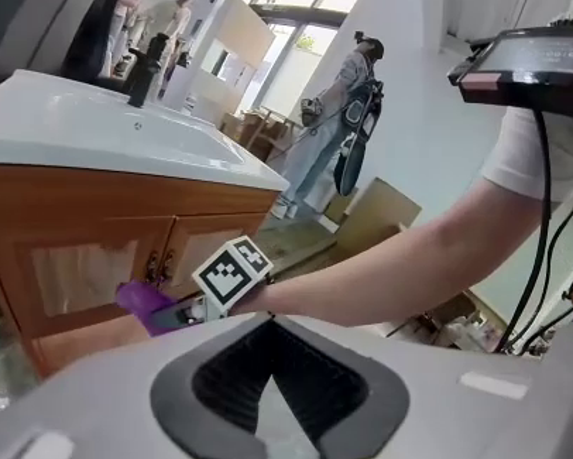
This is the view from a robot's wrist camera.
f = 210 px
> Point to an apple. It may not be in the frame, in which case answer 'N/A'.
N/A
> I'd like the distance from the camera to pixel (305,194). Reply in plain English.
It's 5.8ft away.
